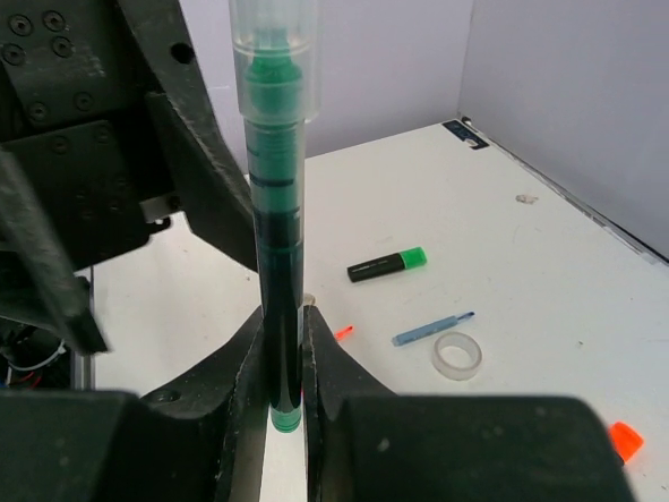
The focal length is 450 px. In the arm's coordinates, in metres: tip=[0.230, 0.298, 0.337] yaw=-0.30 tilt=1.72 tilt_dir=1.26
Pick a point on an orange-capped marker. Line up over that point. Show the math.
Orange-capped marker: pixel (627, 441)
Going straight down, the gripper lands: below the image
Error right in the image ≈ 0.281 m
Error up in the image ≈ 0.094 m
Image right, in the arm's axes = (cos(yaw), sin(yaw)) = (cos(-0.30), sin(-0.30)) = (0.955, -0.296)
Image up, in the arm's axes = (-sin(yaw), cos(yaw)) = (0.296, 0.955)
Move = error right * image right + error up * image up = 0.281 * (0.955, -0.296) + 0.094 * (0.296, 0.955) = (0.296, 0.007) m
New position = tip + move = (0.230, 0.298) + (0.296, 0.007) = (0.526, 0.305) m
Distance to move = sqrt(0.296^2 + 0.007^2) = 0.296 m
Lined up before the move (within 0.02 m)? 0.296 >= 0.02, so no
